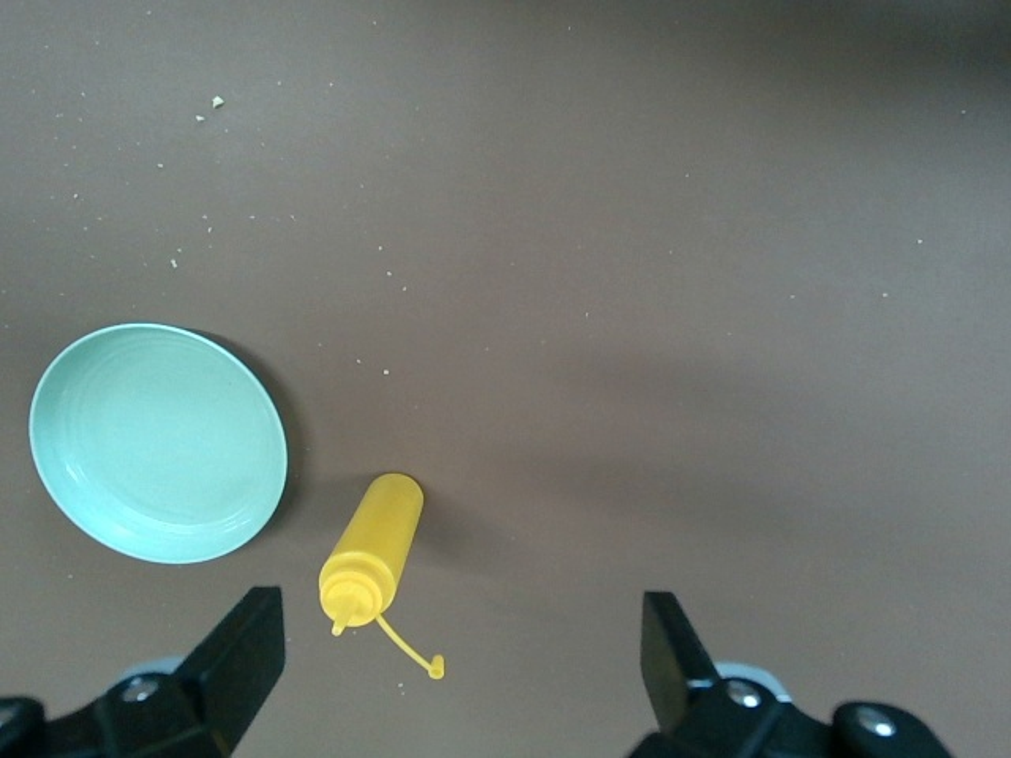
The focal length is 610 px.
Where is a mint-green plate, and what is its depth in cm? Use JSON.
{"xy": [160, 449], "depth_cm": 49.2}
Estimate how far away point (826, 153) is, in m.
0.433
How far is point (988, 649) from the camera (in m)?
0.537
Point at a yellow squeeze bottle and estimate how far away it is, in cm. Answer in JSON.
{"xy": [359, 577], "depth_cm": 35.3}
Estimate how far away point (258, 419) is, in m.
0.483
